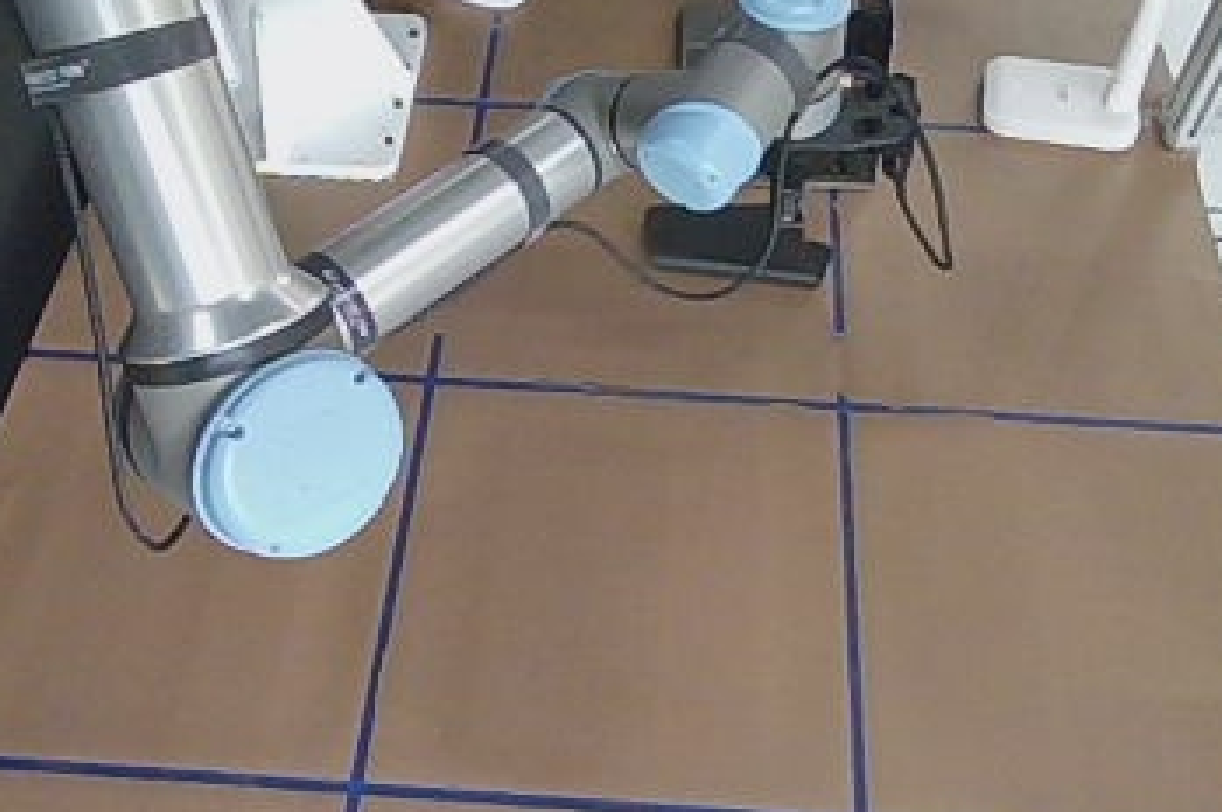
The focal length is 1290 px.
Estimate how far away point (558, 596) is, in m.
1.120
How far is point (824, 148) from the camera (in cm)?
102.7
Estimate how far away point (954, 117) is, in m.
1.479
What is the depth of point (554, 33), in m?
1.560
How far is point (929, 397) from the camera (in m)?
1.249
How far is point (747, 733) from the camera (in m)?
1.053
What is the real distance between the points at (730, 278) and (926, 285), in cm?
20.3
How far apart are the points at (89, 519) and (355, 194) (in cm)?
45.5
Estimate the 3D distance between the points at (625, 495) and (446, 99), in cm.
57.3
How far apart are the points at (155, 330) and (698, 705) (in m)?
0.573
